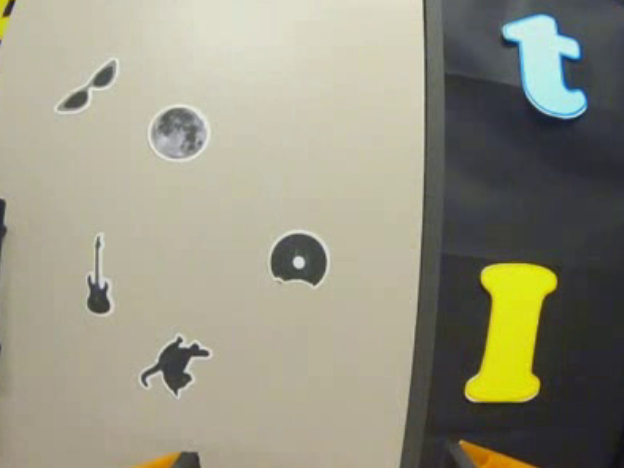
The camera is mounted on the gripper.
Query: The spot at pixel (380, 362) is how far from the camera?
a) 0.353 metres b) 0.508 metres c) 0.245 metres
Result: a
Query: I want to know how far the spot at pixel (211, 254) is from the camera.
a) 0.358 metres b) 0.238 metres
Result: a
Query: Could you estimate how far the spot at pixel (435, 444) is from the camera?
a) 1.578 metres b) 0.860 metres c) 0.255 metres d) 0.469 metres
Result: b
